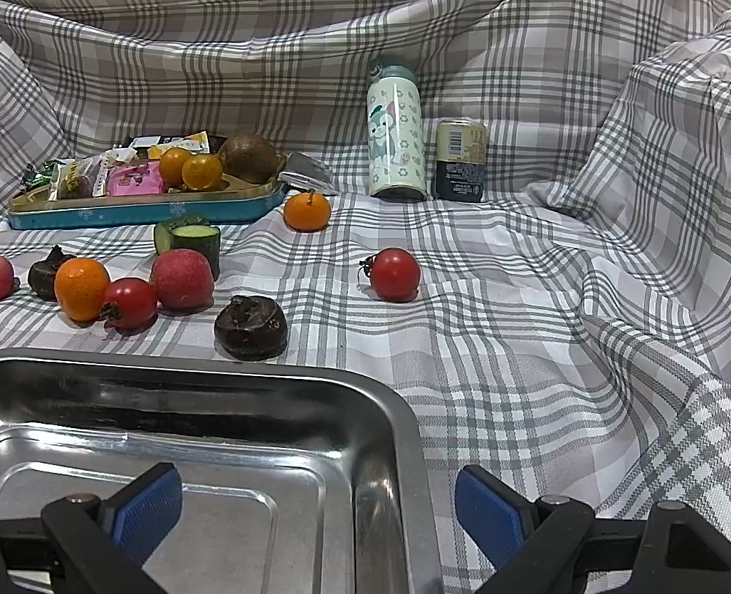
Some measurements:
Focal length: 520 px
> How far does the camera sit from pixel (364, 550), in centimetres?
19.6 centimetres
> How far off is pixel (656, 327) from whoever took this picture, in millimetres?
338 millimetres
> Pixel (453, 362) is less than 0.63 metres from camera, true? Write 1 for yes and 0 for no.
1
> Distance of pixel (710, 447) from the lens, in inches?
5.4 inches
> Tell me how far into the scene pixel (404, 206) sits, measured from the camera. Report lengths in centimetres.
55.9 centimetres
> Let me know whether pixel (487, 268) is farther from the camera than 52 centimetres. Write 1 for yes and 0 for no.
0
